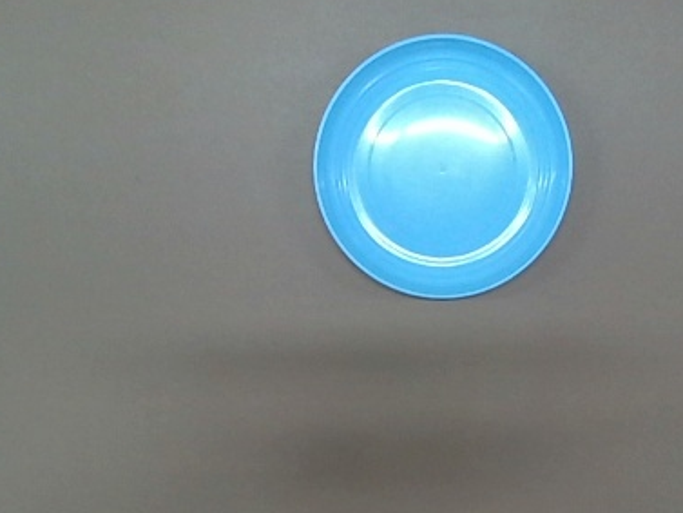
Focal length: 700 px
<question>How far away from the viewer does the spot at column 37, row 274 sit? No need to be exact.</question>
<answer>60 centimeters.</answer>
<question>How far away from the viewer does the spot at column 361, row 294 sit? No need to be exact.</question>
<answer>58 centimeters.</answer>
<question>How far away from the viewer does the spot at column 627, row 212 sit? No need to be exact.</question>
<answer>55 centimeters.</answer>
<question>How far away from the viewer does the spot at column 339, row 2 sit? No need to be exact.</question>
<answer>56 centimeters.</answer>
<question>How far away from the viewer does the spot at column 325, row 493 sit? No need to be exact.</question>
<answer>59 centimeters.</answer>
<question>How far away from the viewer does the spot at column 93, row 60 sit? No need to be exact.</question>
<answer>58 centimeters.</answer>
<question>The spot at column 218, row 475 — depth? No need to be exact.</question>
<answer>60 centimeters.</answer>
